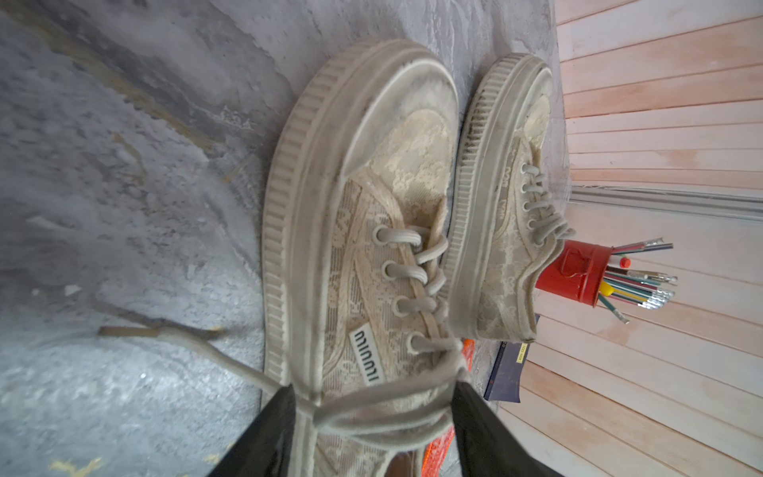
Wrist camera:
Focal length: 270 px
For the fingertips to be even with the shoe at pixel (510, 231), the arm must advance 14.5 centimetres.
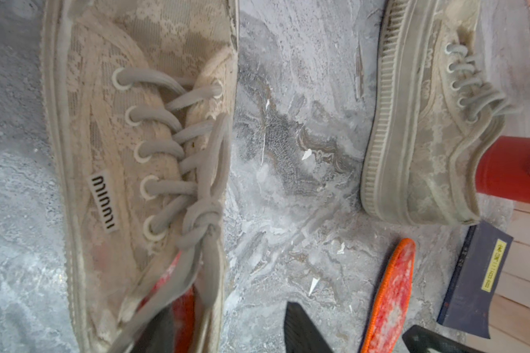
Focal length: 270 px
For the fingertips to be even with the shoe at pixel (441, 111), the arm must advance 16.6 centimetres.
